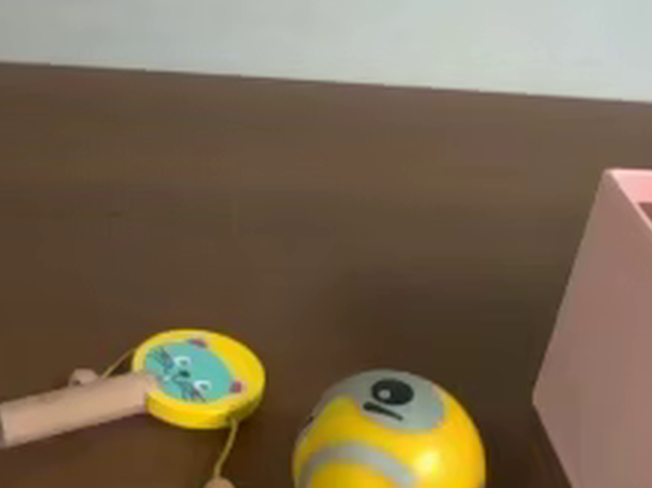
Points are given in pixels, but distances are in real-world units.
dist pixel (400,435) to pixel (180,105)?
33.3 centimeters
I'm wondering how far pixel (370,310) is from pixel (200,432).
10.7 centimeters
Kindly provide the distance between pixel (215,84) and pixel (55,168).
14.4 centimeters
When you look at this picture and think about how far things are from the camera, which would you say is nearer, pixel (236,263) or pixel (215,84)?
pixel (236,263)
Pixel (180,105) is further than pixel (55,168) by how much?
8.0 centimeters
